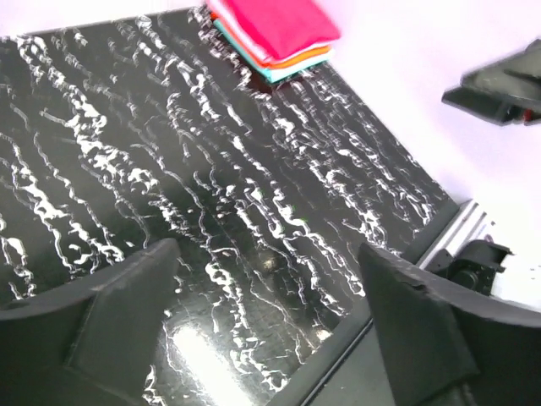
> Say whether the point at [206, 35] sits closer to the lens than the point at [525, 304] does.
no
> depth of the point at [397, 169] relative to the point at [47, 136], how much more
Answer in cm. No need to be exact. Just the number.
27
> Not the pixel distance, the real one: how far is the point at [161, 134] from the point at [516, 29], in cm? No need to be exact. Just the number.
68
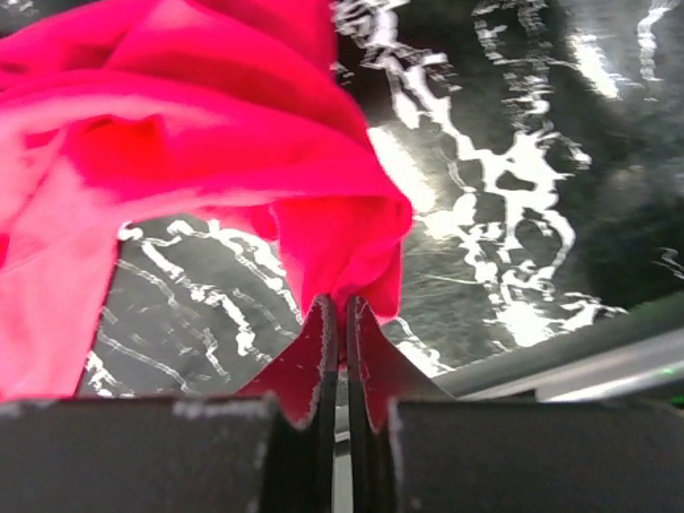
> Say whether the point at [275, 274] sits closer to the lens than the point at [358, 129] does.
no
> depth of the point at [3, 291] relative to the point at [220, 86], how much more
Answer in cm. No need to be exact. Just the number.
13
> Not the pixel distance, the real one: how far is the point at [222, 246] from the point at [358, 129], in cm? No need to be exact. Just the number.
13
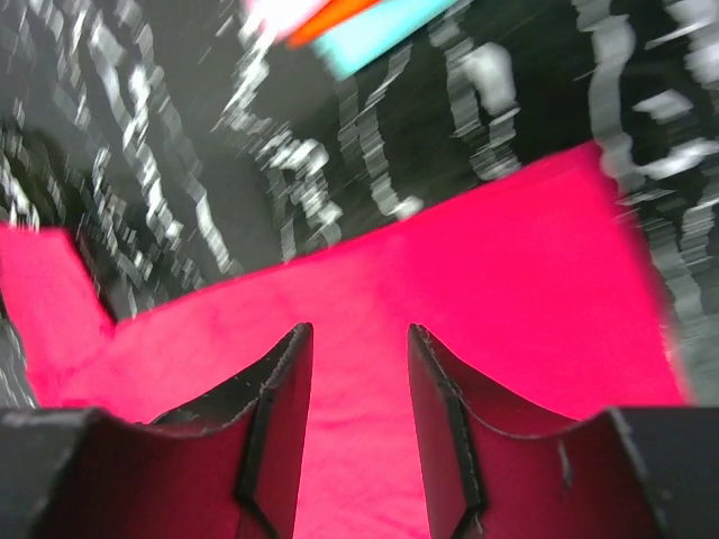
> Say whether the point at [648, 188] sits closer to the lens than the point at [217, 409] does.
no
> depth of the point at [231, 313] relative to the point at [570, 262], how much more
Answer in cm. No need to be exact. Just the number.
12
> Not the pixel distance, the real one: how far is the point at [430, 198] from the point at [217, 409], in cm? No need to be exact. Just the number.
16
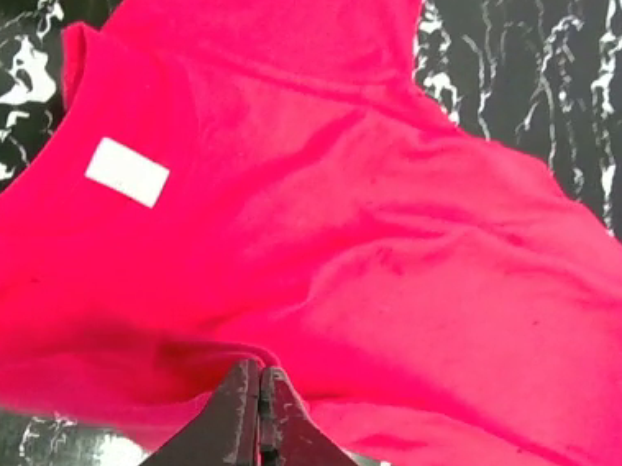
> Say whether the point at [145, 100] sits closer to the lens than the point at [562, 394] does.
yes
> depth of the point at [448, 394] relative to the point at [140, 179], how much more
Answer in cm. No need to be exact. Just the number.
7
> Not the pixel distance, the real one: how far is the point at [555, 394] from the point at [289, 163], in cm? No need to be exact. Just the number.
28
